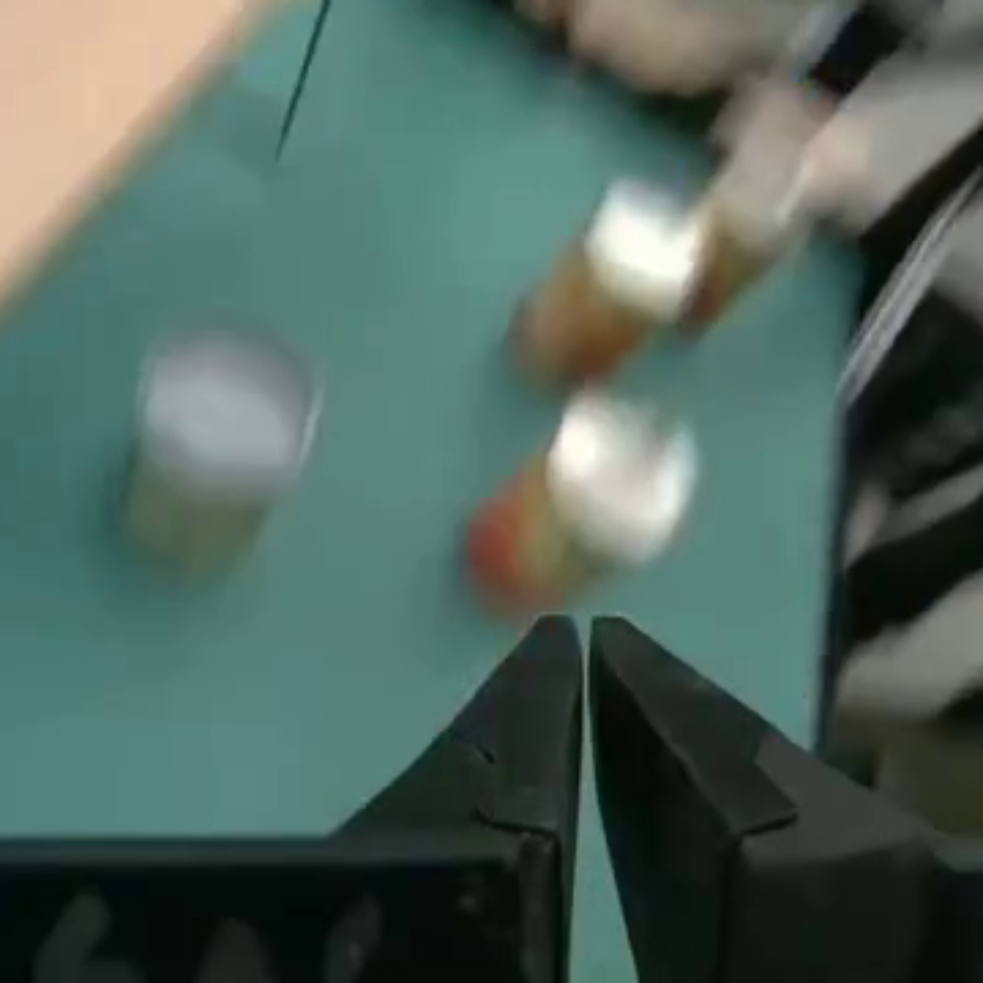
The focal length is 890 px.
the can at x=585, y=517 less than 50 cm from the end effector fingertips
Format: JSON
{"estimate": true}
